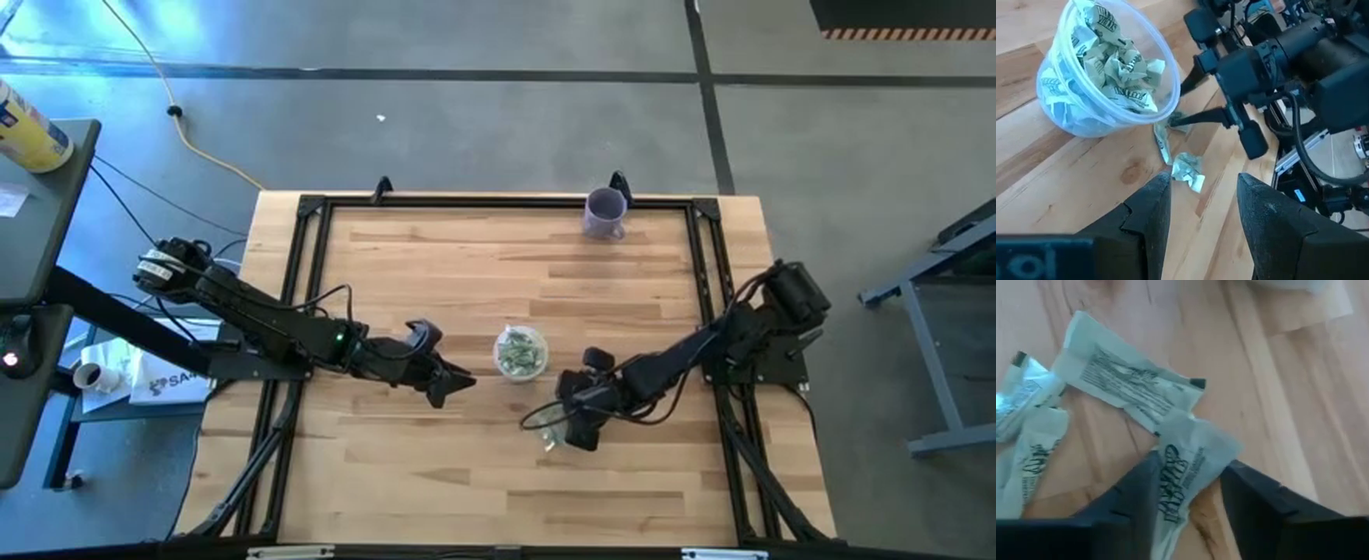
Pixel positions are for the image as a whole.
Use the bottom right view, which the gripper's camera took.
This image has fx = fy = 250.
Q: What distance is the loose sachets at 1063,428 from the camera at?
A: 98 mm
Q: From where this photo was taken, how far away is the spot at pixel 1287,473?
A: 109 mm
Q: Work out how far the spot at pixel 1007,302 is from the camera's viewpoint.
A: 102 mm
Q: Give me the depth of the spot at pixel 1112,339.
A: 100 mm
